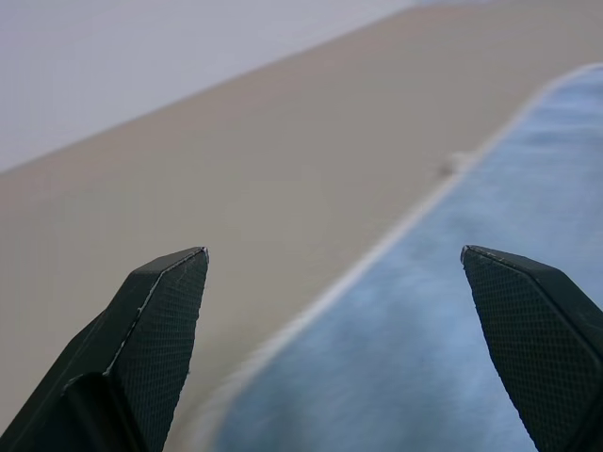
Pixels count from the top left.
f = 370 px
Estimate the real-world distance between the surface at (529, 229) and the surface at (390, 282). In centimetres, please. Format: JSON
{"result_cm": 8}
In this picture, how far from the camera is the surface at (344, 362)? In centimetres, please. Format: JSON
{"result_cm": 15}
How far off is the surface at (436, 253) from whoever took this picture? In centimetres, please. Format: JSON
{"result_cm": 19}
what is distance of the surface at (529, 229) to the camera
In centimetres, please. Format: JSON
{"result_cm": 19}
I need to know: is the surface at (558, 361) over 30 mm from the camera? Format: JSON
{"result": true}
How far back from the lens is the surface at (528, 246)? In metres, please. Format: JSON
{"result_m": 0.18}
